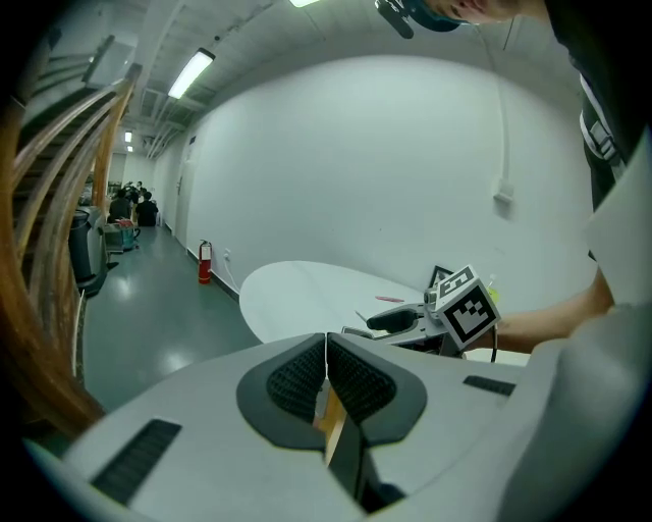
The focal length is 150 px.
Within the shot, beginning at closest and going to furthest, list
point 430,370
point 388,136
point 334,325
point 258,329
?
point 430,370
point 258,329
point 334,325
point 388,136

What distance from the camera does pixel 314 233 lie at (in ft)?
2.990

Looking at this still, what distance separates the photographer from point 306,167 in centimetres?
89.0

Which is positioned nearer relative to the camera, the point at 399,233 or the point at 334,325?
the point at 334,325

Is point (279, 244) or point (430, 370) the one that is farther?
point (279, 244)

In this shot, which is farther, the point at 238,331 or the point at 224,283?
the point at 224,283

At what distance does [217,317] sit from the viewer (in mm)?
1131

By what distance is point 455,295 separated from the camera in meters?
0.143

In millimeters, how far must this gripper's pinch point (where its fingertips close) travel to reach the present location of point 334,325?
227

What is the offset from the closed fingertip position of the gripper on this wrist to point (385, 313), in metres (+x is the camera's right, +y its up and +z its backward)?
(0.104, -0.052, -0.158)

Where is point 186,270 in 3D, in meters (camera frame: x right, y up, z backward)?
(-1.785, -0.176, -1.598)

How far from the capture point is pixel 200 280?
1.445 meters

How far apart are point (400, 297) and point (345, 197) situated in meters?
0.570

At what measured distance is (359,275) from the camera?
0.688m

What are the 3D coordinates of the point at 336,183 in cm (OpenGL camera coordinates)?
(6.3, 41.5, -81.5)

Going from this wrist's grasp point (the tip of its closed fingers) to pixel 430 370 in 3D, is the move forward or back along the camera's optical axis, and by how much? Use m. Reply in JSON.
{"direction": "back", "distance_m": 0.060}

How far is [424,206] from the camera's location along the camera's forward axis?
63.8cm

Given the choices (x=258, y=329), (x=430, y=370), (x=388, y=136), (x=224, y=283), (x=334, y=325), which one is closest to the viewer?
(x=430, y=370)

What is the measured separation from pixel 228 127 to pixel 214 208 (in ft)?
3.148

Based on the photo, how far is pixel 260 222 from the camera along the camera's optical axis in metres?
1.109

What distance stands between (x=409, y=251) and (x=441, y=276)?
0.641 ft

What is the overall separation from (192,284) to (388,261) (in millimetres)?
1934

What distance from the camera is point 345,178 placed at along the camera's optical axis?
2.591ft

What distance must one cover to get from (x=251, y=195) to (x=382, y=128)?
1.043 metres

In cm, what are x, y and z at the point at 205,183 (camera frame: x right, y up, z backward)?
(-149.7, 92.5, -153.2)

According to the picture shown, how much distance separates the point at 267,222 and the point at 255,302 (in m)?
0.879

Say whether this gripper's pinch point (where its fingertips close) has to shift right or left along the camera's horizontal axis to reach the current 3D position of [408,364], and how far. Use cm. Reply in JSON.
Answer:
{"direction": "right", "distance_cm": 2.9}
